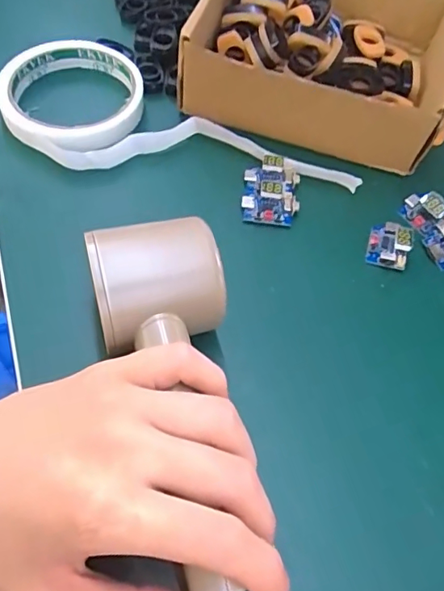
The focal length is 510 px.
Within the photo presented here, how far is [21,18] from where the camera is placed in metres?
0.492

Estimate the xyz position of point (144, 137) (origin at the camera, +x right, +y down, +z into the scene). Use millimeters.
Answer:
(-48, -98, 315)

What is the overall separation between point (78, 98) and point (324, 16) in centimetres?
18.9

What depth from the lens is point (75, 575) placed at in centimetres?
18.8

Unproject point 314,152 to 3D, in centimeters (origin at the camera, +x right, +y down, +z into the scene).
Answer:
(6.0, -9.3, 33.1)

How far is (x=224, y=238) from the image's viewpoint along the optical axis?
30.4cm

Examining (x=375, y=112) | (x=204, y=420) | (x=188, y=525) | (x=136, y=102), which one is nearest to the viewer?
(x=188, y=525)

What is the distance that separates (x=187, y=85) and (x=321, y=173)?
0.103 metres

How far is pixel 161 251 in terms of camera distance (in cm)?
23.4

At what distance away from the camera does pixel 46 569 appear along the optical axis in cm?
18.3

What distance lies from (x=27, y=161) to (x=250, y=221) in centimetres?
14.5

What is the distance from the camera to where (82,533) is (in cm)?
17.1

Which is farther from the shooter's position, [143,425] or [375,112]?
[375,112]

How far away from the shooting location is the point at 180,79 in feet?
1.067

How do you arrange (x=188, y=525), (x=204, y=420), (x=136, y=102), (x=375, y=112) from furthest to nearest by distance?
(x=136, y=102), (x=375, y=112), (x=204, y=420), (x=188, y=525)

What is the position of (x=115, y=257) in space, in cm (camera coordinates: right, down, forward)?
(-4.8, -1.7, 22.9)

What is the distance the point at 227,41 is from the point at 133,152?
0.334 feet

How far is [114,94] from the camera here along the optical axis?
14.57 inches

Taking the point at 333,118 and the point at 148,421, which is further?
the point at 333,118

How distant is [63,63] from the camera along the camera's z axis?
0.353 m

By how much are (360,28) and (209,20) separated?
124 mm

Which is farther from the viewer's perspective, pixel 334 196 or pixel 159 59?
pixel 159 59

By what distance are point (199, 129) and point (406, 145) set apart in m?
0.129
